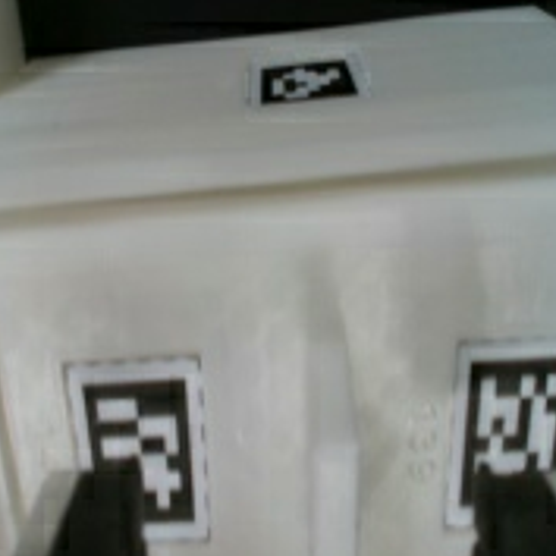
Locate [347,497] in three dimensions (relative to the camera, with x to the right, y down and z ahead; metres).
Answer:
(0.011, 0.019, 0.078)

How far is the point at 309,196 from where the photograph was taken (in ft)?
0.28

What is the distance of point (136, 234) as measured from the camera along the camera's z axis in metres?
0.09

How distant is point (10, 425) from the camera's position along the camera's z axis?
9.5 cm

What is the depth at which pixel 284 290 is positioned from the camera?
8.9 cm

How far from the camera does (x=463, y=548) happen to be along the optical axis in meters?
0.10

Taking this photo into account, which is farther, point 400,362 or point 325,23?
point 325,23

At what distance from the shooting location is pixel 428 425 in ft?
0.32

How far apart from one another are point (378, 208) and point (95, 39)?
0.285 feet

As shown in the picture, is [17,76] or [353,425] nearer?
[353,425]

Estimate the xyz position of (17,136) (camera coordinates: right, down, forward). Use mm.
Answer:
(-49, -15, 94)

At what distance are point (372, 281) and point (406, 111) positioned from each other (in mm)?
18

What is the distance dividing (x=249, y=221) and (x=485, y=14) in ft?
0.27

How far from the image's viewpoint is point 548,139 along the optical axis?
83mm

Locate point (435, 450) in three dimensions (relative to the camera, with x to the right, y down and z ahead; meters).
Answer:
(0.031, 0.019, 0.098)

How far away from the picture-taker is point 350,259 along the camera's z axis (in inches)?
3.45

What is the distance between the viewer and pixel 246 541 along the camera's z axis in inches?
4.08

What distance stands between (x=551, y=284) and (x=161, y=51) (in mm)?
95

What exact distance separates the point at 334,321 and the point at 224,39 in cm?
6.4

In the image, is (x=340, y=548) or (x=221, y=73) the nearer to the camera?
(x=340, y=548)

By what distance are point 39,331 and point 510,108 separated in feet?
0.28

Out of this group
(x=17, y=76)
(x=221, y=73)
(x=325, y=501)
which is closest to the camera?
(x=325, y=501)

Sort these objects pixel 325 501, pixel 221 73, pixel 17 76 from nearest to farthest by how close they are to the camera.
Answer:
pixel 325 501 < pixel 221 73 < pixel 17 76
